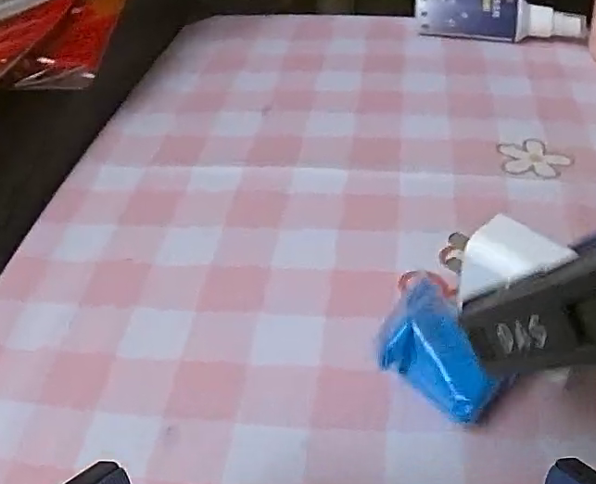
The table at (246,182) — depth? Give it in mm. 342mm
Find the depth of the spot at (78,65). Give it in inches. 14.6in
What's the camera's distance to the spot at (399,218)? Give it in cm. 31.2cm
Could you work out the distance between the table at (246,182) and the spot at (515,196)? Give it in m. 0.131m
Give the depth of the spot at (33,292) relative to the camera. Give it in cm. 29.3cm
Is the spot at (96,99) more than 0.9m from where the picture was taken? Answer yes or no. No
